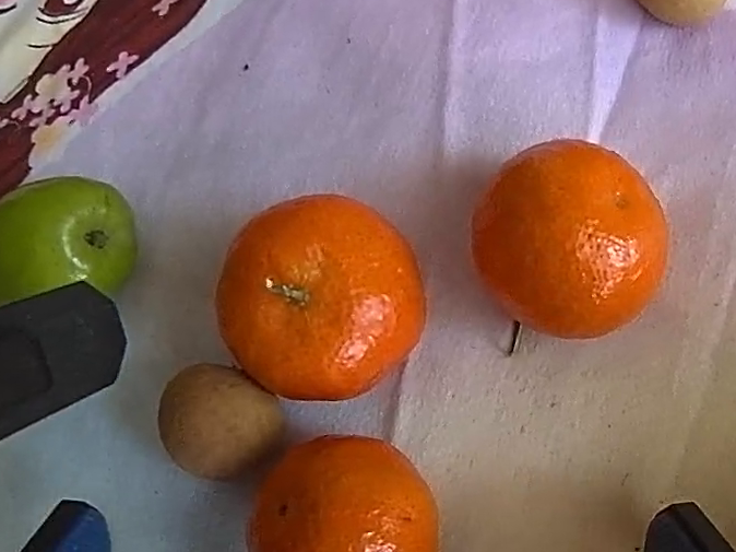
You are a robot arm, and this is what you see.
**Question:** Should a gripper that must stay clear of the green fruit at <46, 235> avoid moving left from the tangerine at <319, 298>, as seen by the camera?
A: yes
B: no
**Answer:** A: yes

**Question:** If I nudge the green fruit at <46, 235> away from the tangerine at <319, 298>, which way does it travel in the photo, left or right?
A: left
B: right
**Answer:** A: left

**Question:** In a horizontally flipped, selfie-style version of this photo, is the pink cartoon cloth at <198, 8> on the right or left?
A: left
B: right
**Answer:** B: right

